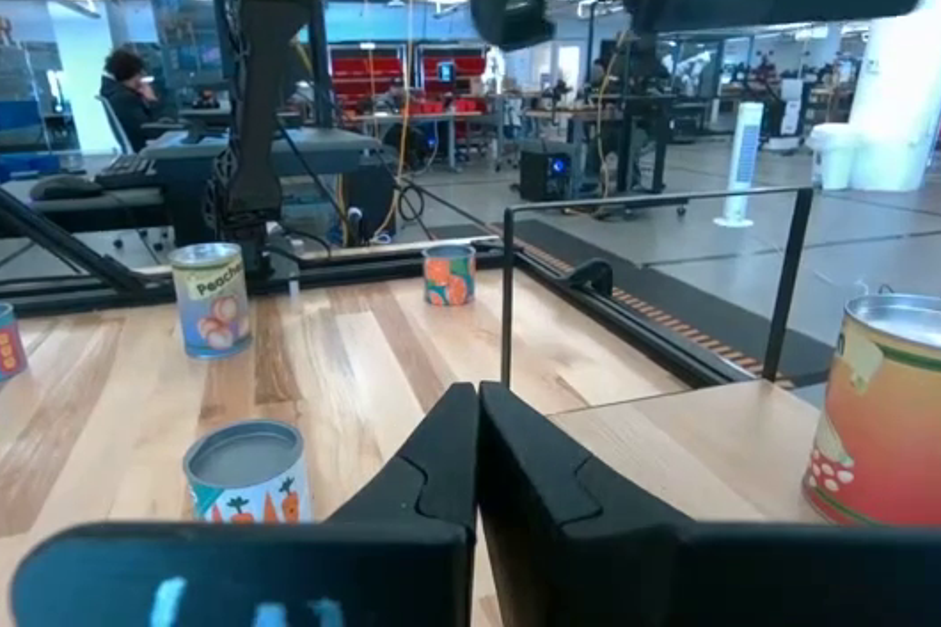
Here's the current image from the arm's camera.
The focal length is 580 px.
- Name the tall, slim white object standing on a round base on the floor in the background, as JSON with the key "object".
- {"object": "tower fan"}
- Tell me how much farther the gripper must advance to line up with the orange can near (893, 414).
- about 11.6 centimeters
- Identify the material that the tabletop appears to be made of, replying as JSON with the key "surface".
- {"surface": "wood"}
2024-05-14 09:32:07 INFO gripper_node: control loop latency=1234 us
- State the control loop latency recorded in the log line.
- 1234 us
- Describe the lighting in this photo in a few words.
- Bright indoor lighting
